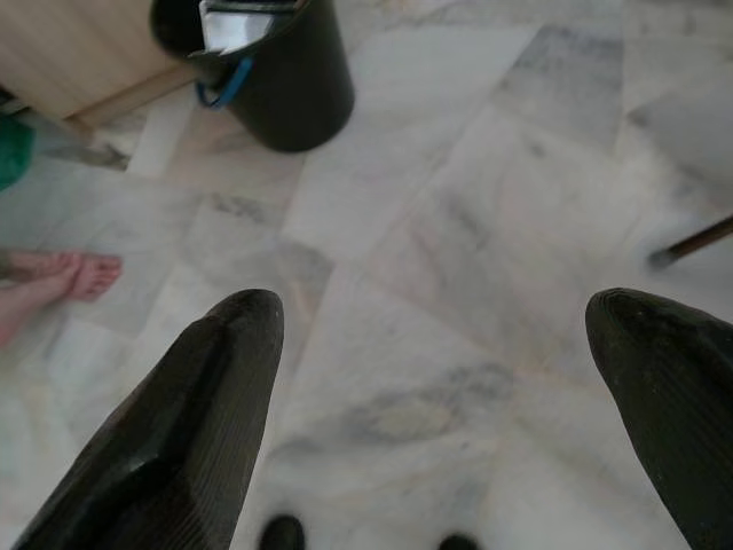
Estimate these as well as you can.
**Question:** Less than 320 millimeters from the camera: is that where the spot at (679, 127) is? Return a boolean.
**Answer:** false

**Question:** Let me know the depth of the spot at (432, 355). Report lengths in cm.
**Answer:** 73.9 centimeters

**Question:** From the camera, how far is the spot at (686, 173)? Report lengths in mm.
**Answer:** 781 millimeters

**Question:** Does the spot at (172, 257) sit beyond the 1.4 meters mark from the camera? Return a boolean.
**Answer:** false

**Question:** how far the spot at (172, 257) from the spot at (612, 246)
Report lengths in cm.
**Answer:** 80.1 centimeters

